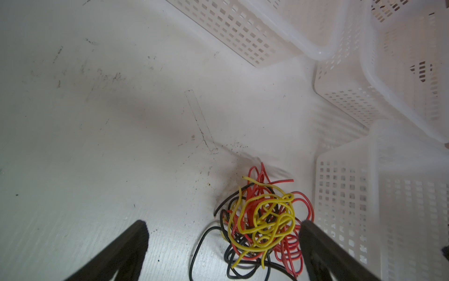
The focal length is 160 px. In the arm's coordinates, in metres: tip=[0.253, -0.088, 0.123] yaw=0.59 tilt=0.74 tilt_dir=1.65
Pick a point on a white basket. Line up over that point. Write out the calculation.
White basket: at (382, 184)
Spot straight below the gripper: (185, 198)
Error right in the picture ≈ 0.426 m
Error up in the picture ≈ 0.000 m
Picture right, in the arm's axes = (cos(yaw), sin(yaw)) = (cos(0.59), sin(0.59)) = (0.831, 0.556)
Picture up, in the arm's axes = (-sin(yaw), cos(yaw)) = (-0.556, 0.831)
Move = error right × picture right + error up × picture up = 0.426 × (0.831, 0.556) + 0.000 × (-0.556, 0.831) = (0.354, 0.237) m
New position = tip + move = (0.253, -0.088) + (0.354, 0.237) = (0.607, 0.149) m
Length of the move = √(0.354² + 0.237²) = 0.426 m
Lined up already (within 0.02 m)? 0.426 ≥ 0.02, so no
